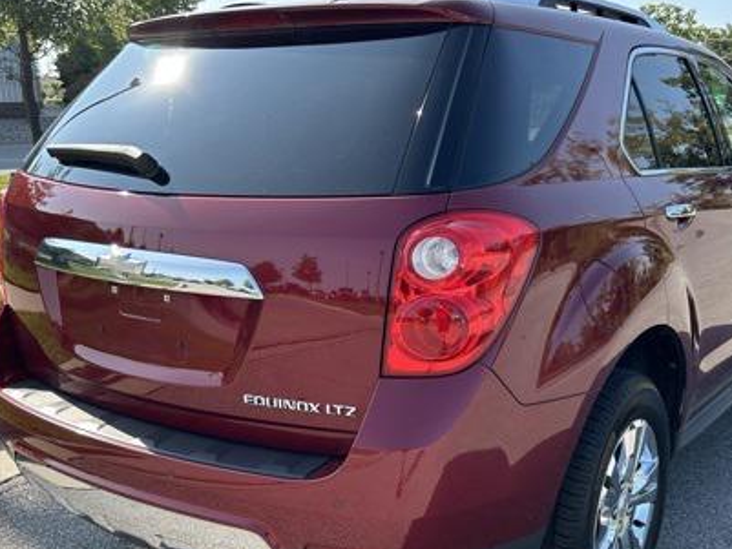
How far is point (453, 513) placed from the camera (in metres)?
1.96

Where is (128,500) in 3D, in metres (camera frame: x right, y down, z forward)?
(-0.60, 0.57, 2.27)

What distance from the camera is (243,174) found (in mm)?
2247

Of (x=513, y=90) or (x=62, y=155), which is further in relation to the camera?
(x=62, y=155)

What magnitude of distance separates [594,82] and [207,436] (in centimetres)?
149

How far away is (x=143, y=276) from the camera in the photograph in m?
2.25

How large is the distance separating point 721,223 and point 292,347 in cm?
188

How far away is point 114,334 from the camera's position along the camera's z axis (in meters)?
2.37

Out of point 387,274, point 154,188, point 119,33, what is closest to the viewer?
point 387,274

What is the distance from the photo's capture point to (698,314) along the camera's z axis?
9.69 ft

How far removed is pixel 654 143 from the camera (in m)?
2.90

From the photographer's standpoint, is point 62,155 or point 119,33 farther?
point 119,33

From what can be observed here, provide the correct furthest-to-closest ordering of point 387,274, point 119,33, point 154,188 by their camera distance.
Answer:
point 119,33, point 154,188, point 387,274

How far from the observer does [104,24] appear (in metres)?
14.6

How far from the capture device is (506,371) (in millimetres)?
1989

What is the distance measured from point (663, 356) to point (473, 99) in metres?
1.20

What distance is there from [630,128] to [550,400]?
3.50ft

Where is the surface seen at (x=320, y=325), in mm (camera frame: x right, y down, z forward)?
(-103, 117, 2031)

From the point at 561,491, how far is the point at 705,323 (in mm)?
1122

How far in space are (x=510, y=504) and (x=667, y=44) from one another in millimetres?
1957

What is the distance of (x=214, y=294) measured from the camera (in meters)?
2.14

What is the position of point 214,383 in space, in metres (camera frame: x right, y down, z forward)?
(-0.37, 0.27, 2.18)
